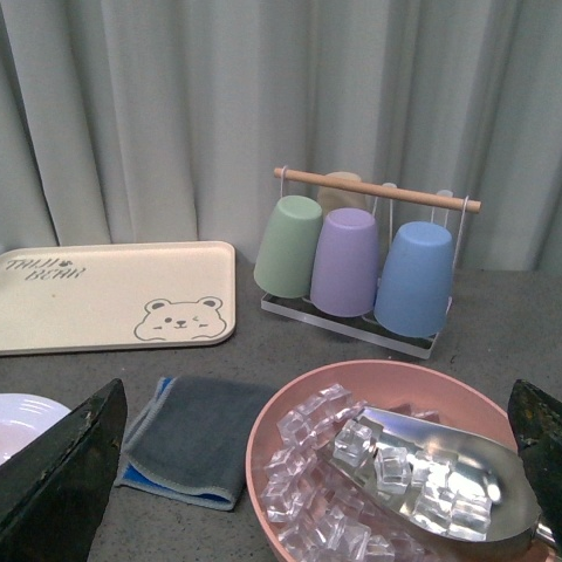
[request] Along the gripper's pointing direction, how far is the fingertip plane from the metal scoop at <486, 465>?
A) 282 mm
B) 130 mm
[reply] B
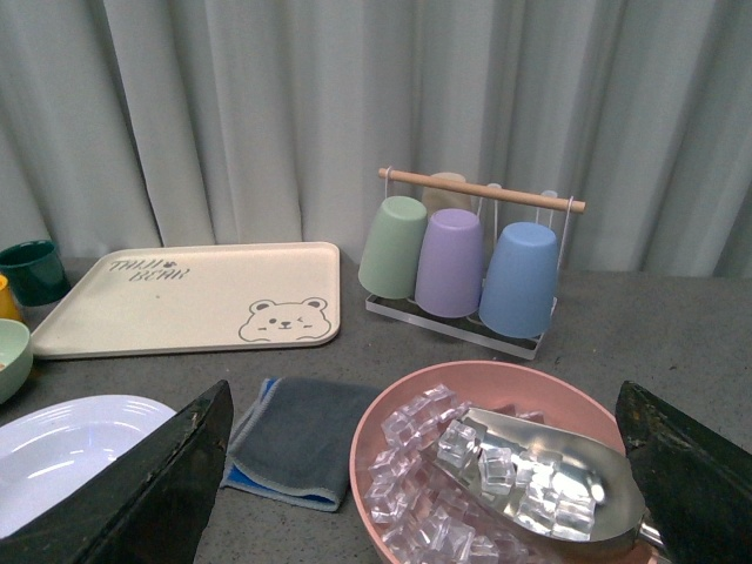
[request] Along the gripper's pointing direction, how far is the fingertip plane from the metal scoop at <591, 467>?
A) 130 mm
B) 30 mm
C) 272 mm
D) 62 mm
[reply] A
